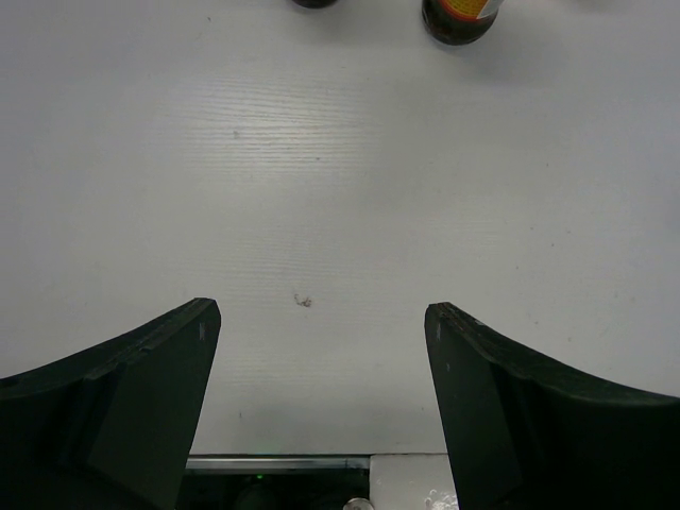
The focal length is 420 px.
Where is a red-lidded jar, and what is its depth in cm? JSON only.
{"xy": [457, 21], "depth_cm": 33.6}
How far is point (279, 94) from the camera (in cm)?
36.8
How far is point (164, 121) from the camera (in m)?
0.36
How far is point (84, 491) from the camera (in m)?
0.07
